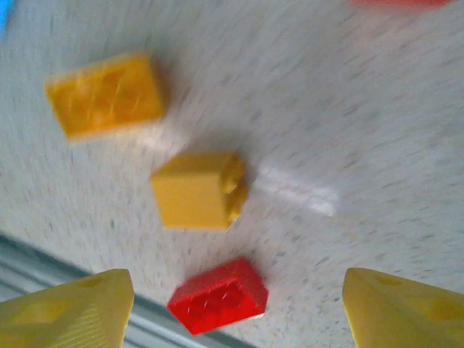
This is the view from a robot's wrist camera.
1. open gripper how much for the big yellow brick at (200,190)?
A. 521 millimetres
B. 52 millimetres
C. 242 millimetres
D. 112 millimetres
B
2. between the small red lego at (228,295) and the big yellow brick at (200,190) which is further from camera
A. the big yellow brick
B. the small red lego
B
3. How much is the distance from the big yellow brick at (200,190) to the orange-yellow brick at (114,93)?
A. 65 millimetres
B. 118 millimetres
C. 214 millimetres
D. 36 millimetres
A
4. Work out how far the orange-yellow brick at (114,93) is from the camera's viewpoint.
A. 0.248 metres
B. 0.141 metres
B
